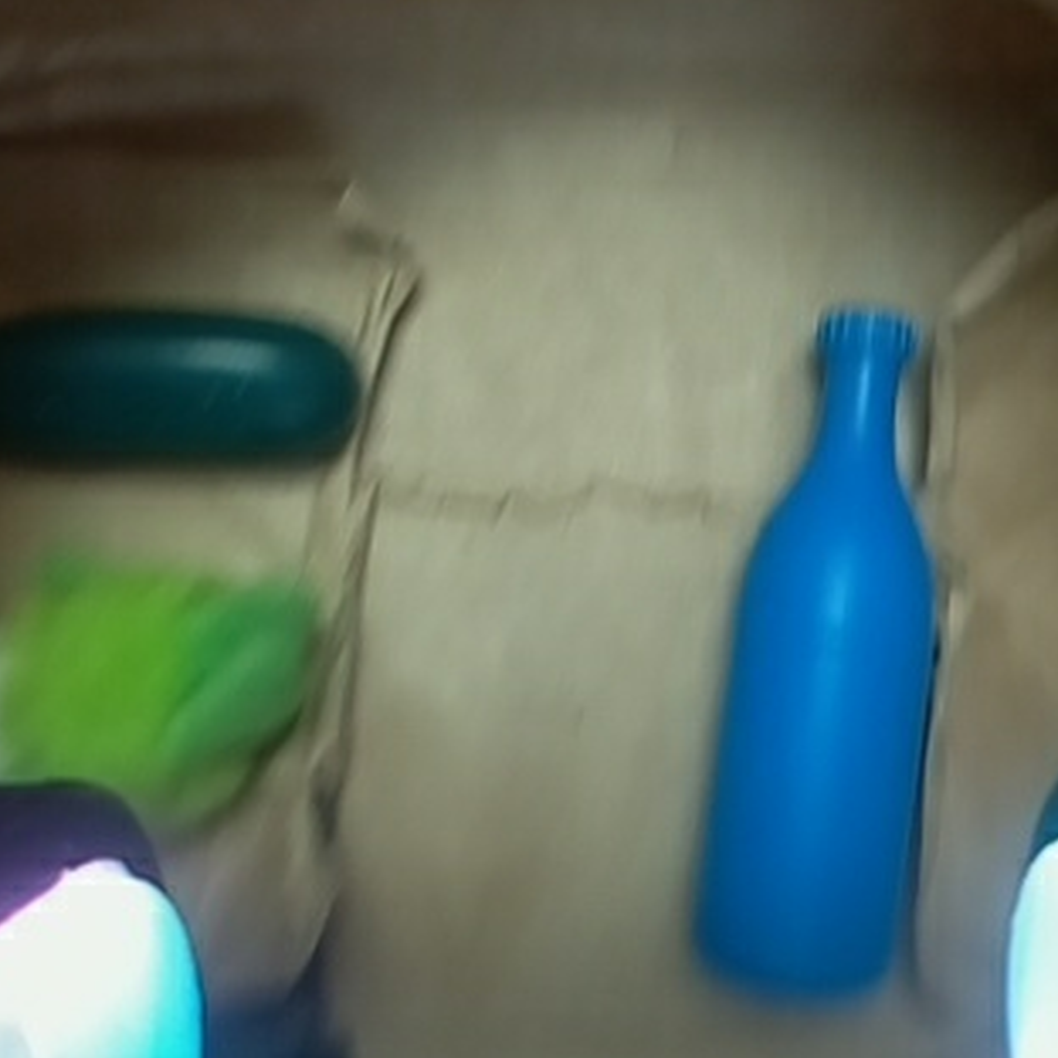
The physical length of the blue bottle comes to roughly 11.2cm.
The real-world width of the blue bottle is close to 3.3cm.
From where the picture was taken, the blue bottle is about 17.6cm away.
